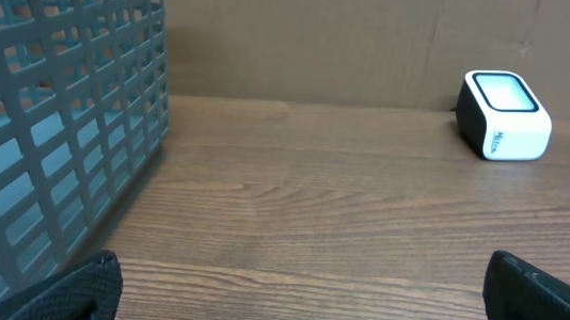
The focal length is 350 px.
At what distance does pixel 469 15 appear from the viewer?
0.51 metres

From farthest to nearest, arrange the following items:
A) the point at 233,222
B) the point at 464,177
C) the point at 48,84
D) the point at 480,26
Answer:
1. the point at 480,26
2. the point at 464,177
3. the point at 233,222
4. the point at 48,84

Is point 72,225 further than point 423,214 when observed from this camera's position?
No

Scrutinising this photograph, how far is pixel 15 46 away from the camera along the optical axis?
186mm

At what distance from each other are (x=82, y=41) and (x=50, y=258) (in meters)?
0.15

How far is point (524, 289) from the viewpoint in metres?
0.07

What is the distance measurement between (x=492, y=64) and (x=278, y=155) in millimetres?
388

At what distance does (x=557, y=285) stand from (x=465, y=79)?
48.3cm

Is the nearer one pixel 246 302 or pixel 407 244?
pixel 246 302

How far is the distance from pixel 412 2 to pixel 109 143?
465 mm

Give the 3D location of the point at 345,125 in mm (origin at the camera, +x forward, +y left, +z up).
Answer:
(543, -95, 55)

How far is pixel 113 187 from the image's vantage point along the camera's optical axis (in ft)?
1.03

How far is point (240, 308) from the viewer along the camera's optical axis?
274 mm

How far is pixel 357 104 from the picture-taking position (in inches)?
24.02

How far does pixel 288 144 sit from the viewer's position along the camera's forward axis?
49.2 centimetres

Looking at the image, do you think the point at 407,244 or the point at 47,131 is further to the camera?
the point at 407,244

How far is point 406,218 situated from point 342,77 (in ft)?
1.00

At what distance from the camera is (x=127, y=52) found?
0.30 m

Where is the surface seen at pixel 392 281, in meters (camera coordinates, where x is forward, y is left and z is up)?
(0.296, -0.092, -0.104)

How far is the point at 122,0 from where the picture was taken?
0.28 metres

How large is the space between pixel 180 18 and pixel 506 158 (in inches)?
20.97

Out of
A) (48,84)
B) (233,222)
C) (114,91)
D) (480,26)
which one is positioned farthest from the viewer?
(480,26)

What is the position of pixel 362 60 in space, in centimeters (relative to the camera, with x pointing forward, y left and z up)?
(56.8, -12.9, 16.6)
